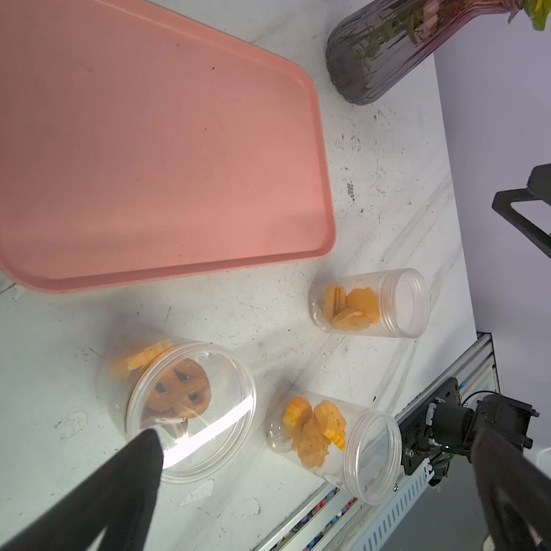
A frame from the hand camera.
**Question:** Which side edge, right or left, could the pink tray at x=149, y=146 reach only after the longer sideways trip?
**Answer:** right

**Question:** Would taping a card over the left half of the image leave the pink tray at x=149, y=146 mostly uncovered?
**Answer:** no

